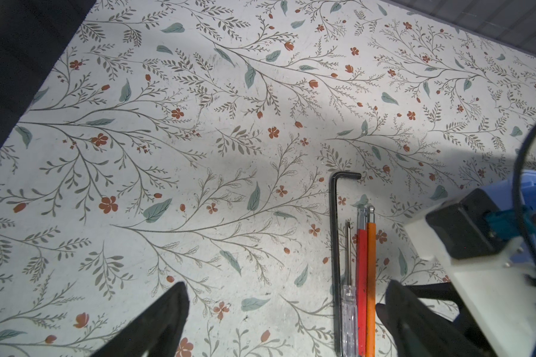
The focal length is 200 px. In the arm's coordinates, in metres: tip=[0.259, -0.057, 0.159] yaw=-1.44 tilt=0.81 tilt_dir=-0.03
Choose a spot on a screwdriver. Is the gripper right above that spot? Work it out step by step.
Screwdriver: pixel (348, 290)
Going straight down, the gripper lands at: (263, 269)
Gap right in the image ≈ 0.100 m
Gap up in the image ≈ -0.022 m
Image right, in the arm's axes = (cos(yaw), sin(yaw)) = (cos(-1.44), sin(-1.44)) = (0.130, -0.991)
Image up, in the arm's axes = (-sin(yaw), cos(yaw)) = (0.991, 0.130)
Move = gap right × image right + gap up × image up = 0.100 × (0.130, -0.991) + (-0.022) × (0.991, 0.130) = (-0.009, -0.102) m
New position = tip + move = (0.259, -0.057) + (-0.009, -0.102) = (0.250, -0.159) m
Length of the move = √((-0.009)² + (-0.102)²) = 0.102 m
Lined up (within 0.02 m)? 0.102 ≥ 0.02, so no
